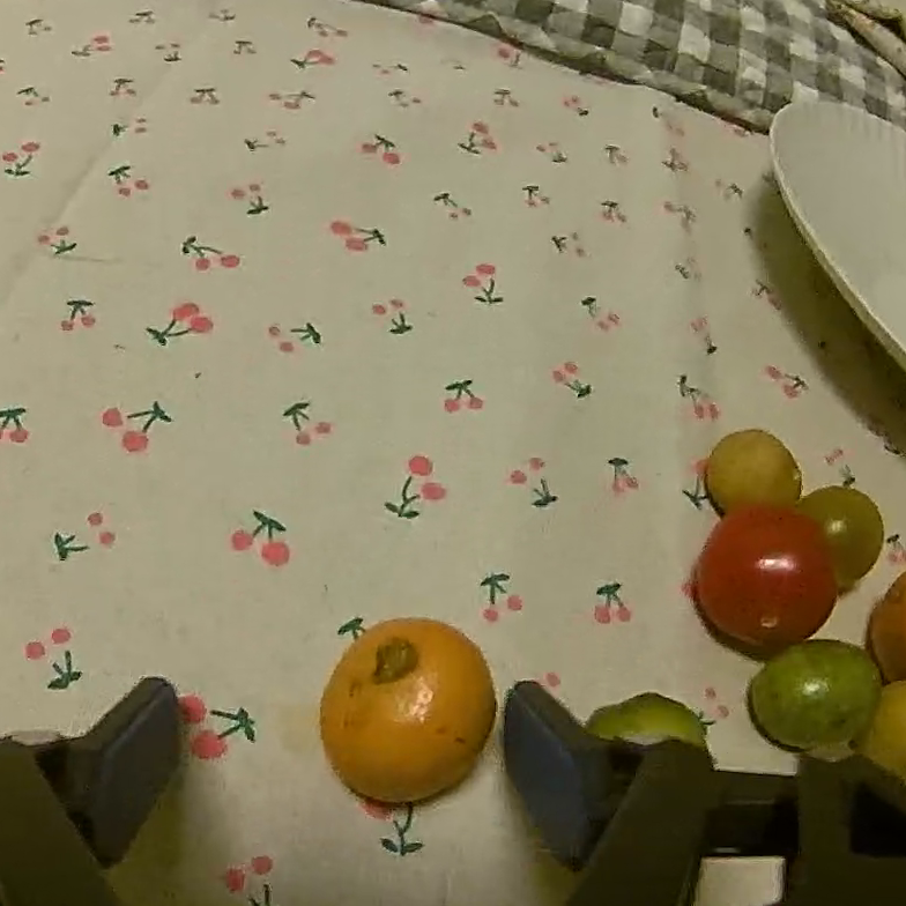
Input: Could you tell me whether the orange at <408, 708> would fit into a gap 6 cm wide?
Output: yes
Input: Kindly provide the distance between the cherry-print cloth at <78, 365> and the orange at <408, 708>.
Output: Roughly 12.2 cm in a straight line.
